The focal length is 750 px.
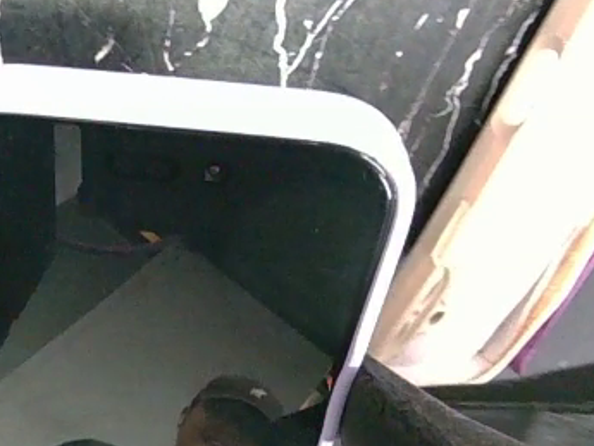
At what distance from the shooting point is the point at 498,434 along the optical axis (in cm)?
10.2

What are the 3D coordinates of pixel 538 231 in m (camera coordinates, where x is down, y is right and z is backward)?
(0.003, 0.074, -0.251)

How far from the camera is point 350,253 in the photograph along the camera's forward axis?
0.124 meters

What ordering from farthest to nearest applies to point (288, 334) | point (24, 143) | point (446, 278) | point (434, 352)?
point (434, 352) > point (446, 278) > point (288, 334) > point (24, 143)

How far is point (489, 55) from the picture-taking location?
0.201m

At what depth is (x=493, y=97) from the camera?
21.1cm

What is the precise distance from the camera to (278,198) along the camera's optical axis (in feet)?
0.384

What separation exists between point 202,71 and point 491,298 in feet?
0.477

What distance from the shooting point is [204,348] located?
0.134 m

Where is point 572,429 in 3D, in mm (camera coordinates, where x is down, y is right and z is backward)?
(51, 66, -193)

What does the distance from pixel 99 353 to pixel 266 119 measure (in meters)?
0.055

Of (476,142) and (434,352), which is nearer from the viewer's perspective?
(476,142)

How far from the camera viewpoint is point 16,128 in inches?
4.15

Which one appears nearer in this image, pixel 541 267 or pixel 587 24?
pixel 587 24

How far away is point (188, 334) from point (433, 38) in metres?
0.097

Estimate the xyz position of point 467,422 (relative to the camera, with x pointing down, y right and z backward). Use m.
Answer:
(0.028, 0.023, -0.106)

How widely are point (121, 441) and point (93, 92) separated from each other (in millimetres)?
74

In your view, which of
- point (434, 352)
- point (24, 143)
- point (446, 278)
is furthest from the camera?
point (434, 352)

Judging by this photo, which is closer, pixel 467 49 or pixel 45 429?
pixel 45 429

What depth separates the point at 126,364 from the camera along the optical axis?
135mm

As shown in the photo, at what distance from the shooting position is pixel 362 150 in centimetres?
11.2

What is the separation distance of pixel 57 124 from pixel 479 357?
20.8 cm
